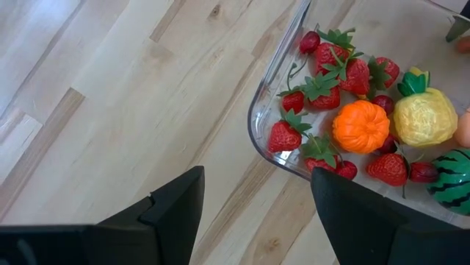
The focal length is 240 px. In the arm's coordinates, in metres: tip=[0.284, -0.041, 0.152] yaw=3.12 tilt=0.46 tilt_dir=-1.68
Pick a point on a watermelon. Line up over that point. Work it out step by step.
Watermelon: pixel (449, 191)
Where the gripper would land: (241, 168)
Offset right in the image ~ 0.179 m
Offset up in the image ~ -0.020 m
Image right, in the arm's axes = (cos(yaw), sin(yaw)) = (cos(3.12), sin(3.12)) = (-1.000, 0.022)
Image up, in the arm's axes = (-sin(yaw), cos(yaw)) = (-0.022, -1.000)
Move = offset right * image right + offset up * image up = 0.179 * (-1.000, 0.022) + (-0.020) * (-0.022, -1.000) = (-0.179, 0.024) m
New position = tip + move = (0.284, -0.041) + (-0.179, 0.024) = (0.105, -0.017) m
Length of the move = sqrt((-0.179)**2 + 0.024**2) = 0.181 m
Lined up already (within 0.02 m)? 0.181 >= 0.02, so no
